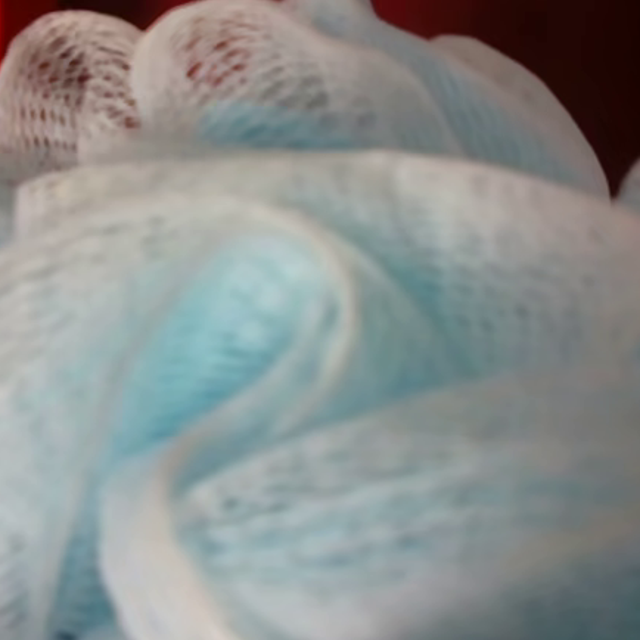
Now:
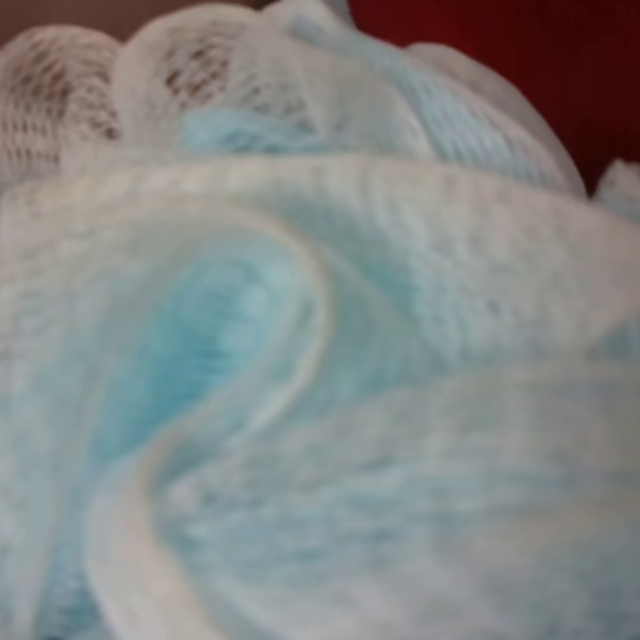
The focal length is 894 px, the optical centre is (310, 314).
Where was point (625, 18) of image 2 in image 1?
out of view
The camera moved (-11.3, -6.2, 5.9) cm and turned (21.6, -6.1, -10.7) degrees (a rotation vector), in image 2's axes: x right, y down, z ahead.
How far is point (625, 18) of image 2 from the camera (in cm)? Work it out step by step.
Same point in image 1: out of view, so can't triangulate
Estimated depth ≈ 25.8 cm
